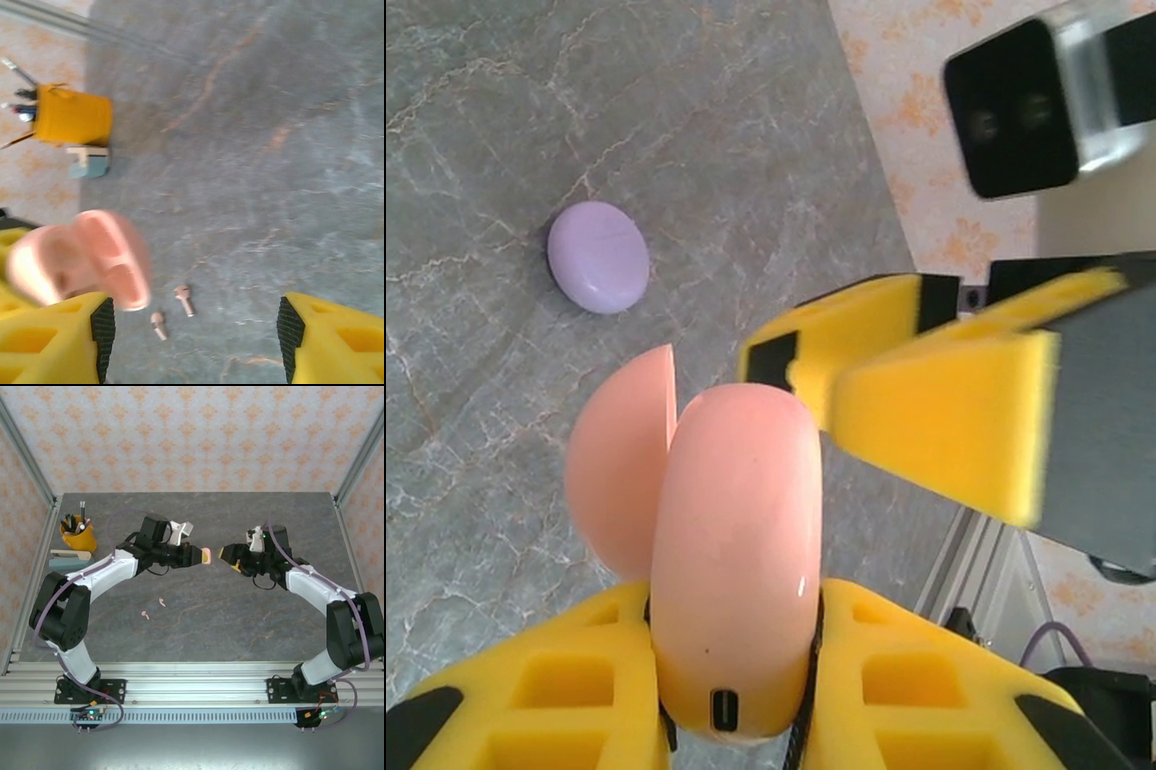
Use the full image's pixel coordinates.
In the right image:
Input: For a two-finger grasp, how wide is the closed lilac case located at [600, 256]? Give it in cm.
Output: approximately 4.7 cm
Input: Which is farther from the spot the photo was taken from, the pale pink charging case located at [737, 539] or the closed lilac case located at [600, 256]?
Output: the closed lilac case
